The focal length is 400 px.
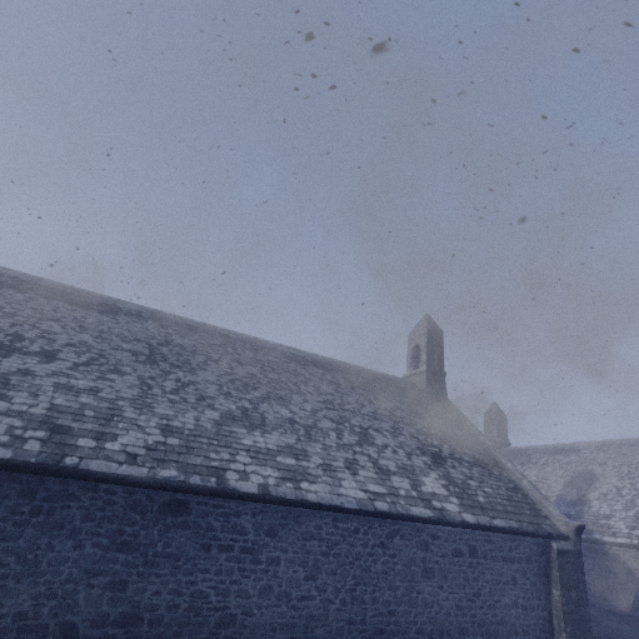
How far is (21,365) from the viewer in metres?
10.2

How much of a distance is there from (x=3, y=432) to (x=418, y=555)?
1012 centimetres

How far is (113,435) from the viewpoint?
30.2 ft

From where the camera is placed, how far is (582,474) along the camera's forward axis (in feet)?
81.6

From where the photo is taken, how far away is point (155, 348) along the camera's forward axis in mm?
13680

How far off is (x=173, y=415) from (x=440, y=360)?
14406 millimetres

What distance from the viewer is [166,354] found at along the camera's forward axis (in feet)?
44.5

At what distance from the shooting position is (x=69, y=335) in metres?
12.4

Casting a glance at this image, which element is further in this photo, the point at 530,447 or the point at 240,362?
the point at 530,447

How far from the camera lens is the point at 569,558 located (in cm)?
1226

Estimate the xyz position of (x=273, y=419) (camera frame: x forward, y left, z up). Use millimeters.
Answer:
(12304, 1392, -3099)

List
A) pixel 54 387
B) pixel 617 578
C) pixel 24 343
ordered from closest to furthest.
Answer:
1. pixel 54 387
2. pixel 24 343
3. pixel 617 578

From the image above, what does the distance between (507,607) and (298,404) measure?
27.6 ft

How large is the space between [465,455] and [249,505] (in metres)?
9.37

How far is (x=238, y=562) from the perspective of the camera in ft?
28.9

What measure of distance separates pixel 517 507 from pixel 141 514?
11618 millimetres

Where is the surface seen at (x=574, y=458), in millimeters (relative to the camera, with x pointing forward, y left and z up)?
(26976, -17597, -9627)

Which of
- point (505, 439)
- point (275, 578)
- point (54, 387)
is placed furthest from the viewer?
point (505, 439)

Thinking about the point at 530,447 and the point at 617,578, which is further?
the point at 530,447

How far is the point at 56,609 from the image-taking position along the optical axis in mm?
7361

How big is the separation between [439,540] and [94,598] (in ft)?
27.3

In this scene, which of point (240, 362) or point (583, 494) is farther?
point (583, 494)

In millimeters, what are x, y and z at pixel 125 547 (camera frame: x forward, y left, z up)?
(8077, 3836, -4548)
